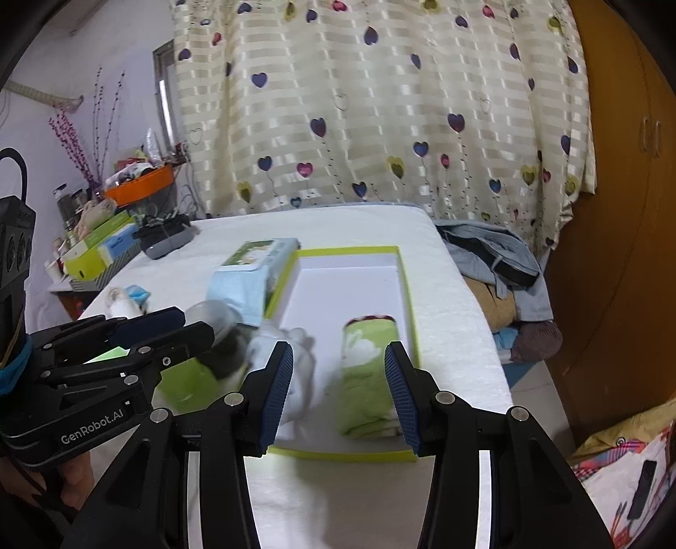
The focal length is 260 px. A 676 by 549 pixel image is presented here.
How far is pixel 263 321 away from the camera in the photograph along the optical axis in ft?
0.830

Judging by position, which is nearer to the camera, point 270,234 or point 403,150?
point 270,234

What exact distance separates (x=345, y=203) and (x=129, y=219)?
2.364 feet

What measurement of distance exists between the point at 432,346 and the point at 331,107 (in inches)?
25.88

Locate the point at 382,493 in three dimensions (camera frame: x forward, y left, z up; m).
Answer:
(0.143, -0.034, -0.156)

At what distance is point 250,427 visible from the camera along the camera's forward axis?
2.65 inches

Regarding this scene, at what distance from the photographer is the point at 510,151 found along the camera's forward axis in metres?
0.611

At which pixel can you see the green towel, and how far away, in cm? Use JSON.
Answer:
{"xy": [367, 380], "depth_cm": 19.5}

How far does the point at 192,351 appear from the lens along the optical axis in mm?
130

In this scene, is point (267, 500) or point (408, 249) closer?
point (267, 500)

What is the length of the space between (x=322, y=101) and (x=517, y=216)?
0.743m

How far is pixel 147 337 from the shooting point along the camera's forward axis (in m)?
0.139

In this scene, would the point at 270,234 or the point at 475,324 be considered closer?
the point at 475,324

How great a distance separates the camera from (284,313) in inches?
12.52

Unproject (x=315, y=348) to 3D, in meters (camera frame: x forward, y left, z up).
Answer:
(0.272, 0.022, -0.069)

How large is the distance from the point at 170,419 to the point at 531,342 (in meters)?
0.773

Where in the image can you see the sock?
(295, 350)

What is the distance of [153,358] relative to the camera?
10.0 cm

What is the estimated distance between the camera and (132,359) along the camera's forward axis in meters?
0.089
